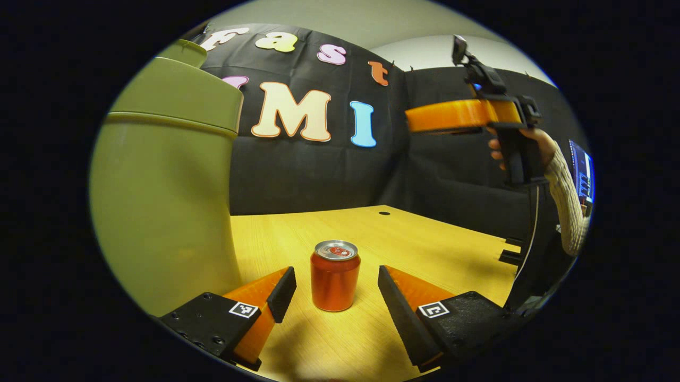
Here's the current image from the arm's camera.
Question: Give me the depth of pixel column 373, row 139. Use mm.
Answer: Somewhere near 885 mm.

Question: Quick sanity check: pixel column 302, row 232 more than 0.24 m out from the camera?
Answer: Yes.

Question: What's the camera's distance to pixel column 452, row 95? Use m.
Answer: About 0.744 m.

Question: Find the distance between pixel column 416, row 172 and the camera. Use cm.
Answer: The depth is 94.8 cm.

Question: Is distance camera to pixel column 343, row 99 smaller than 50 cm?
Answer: No.

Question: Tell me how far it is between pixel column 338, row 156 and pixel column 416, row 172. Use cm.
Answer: Roughly 49.9 cm in a straight line.

